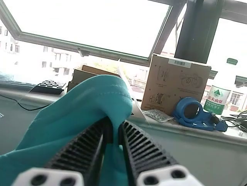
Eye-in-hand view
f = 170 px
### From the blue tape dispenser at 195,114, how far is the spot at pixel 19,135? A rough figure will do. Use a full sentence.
The 3D distance between the blue tape dispenser at 195,114 and the spot at pixel 19,135 comes to 22 inches.

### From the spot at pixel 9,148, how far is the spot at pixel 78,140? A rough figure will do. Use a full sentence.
The 3D distance between the spot at pixel 9,148 and the spot at pixel 78,140 comes to 24 inches.

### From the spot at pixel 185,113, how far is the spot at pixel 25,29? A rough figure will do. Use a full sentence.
The 3D distance between the spot at pixel 185,113 and the spot at pixel 25,29 comes to 31 inches.

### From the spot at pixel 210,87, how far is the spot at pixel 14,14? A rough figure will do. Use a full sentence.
The 3D distance between the spot at pixel 210,87 and the spot at pixel 14,14 comes to 32 inches.

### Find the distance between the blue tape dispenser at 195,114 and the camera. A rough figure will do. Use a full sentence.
Measured from the camera, the blue tape dispenser at 195,114 is 23 inches away.

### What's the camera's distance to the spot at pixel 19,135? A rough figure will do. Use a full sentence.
The camera depth at the spot at pixel 19,135 is 22 inches.

